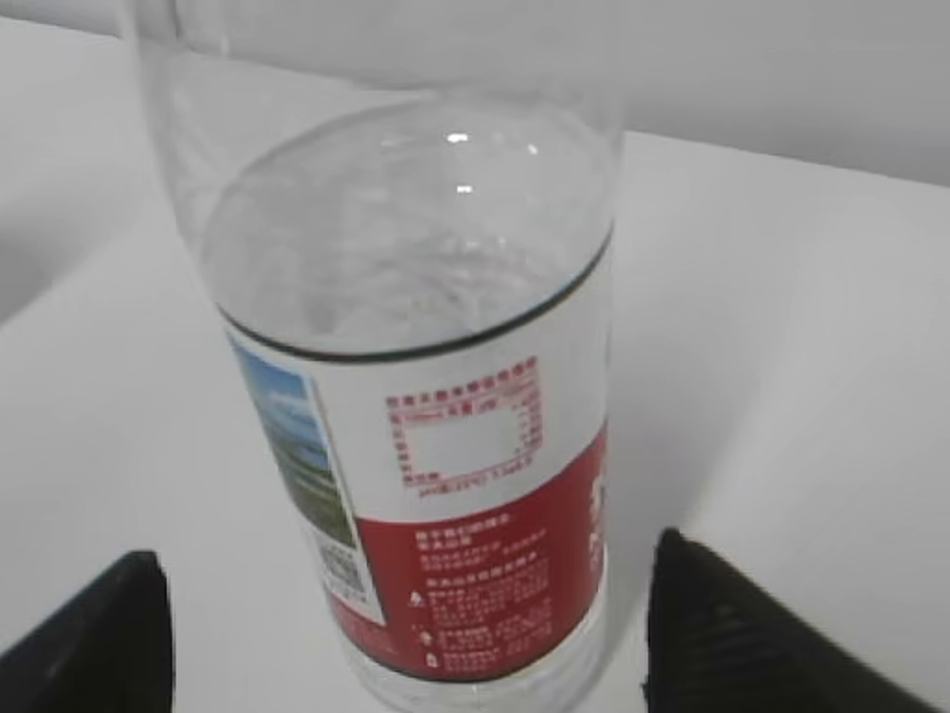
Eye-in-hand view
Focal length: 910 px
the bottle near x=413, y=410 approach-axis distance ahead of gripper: 0.018 meters
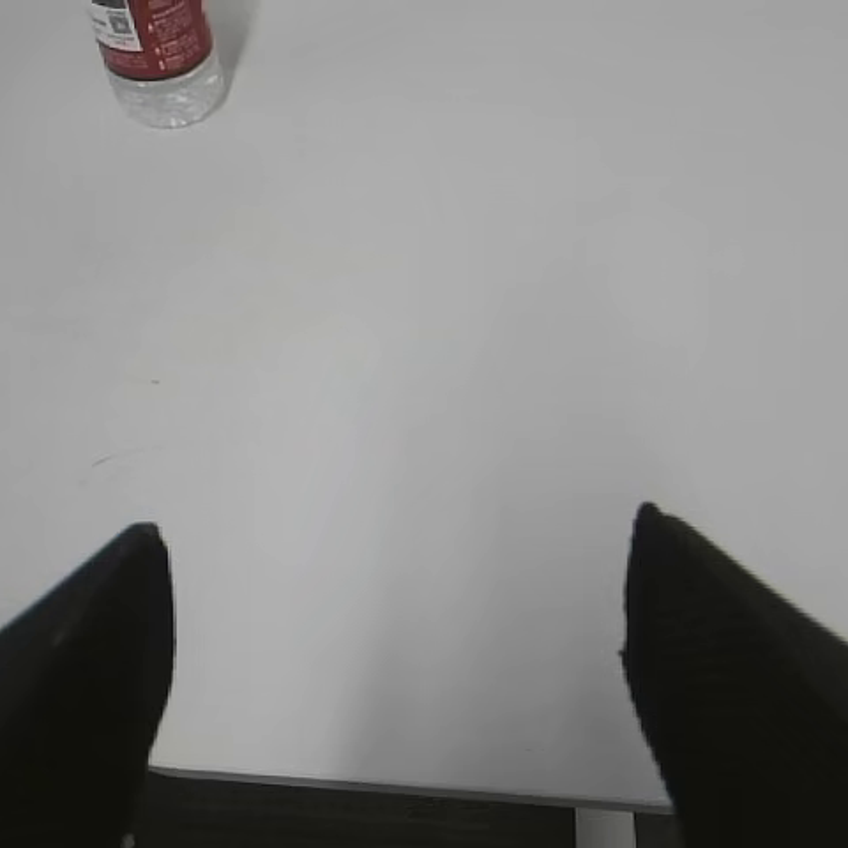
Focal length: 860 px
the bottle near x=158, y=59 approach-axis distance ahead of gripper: 0.401 meters
